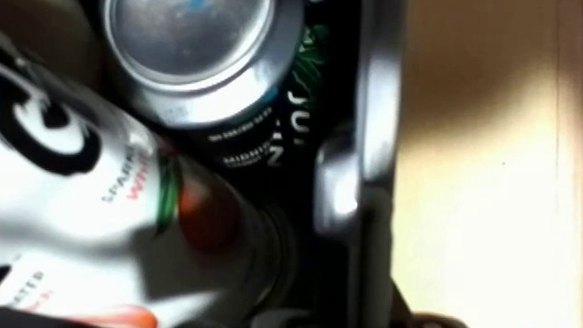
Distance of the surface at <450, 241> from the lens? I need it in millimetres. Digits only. 544
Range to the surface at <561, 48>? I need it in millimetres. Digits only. 527
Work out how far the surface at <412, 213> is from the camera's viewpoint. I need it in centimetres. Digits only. 55.2
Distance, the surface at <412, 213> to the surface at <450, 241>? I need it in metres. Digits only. 0.036
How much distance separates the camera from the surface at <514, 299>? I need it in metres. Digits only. 0.532
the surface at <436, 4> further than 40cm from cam Yes
